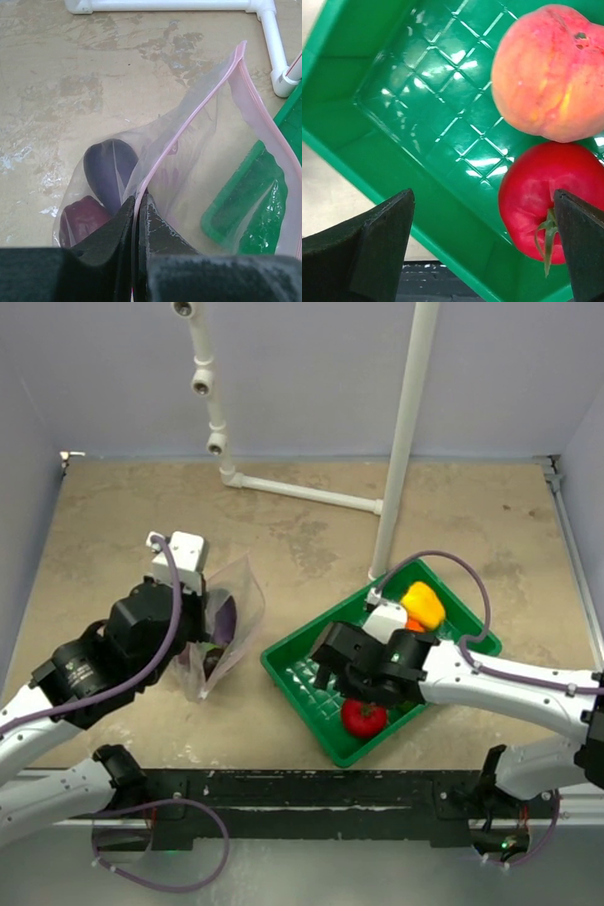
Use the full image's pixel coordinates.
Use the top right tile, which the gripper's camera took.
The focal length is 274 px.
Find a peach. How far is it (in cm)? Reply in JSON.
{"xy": [565, 68], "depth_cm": 12.8}
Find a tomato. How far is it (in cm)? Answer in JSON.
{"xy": [556, 168], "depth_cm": 16.2}
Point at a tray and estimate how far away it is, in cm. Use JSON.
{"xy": [341, 100], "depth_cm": 22.7}
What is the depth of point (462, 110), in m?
0.22
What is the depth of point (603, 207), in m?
0.16
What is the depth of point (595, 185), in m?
0.16
